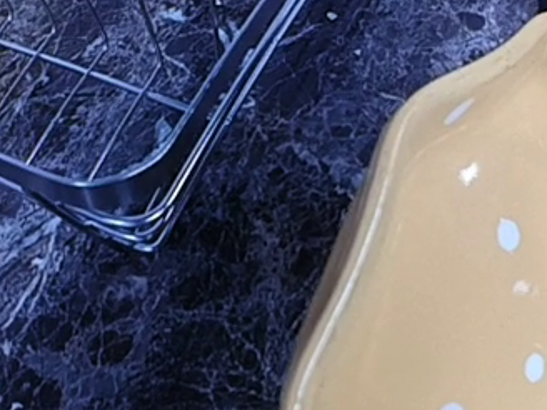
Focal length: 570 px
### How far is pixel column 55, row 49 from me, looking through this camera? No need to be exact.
approx. 29 centimeters

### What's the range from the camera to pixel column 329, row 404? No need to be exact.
approx. 9 centimeters

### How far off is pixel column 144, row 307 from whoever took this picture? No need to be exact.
approx. 23 centimeters

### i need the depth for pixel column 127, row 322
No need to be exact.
approx. 23 centimeters

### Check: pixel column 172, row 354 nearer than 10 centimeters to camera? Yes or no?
no

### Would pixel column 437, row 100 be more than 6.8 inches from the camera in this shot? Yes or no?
no

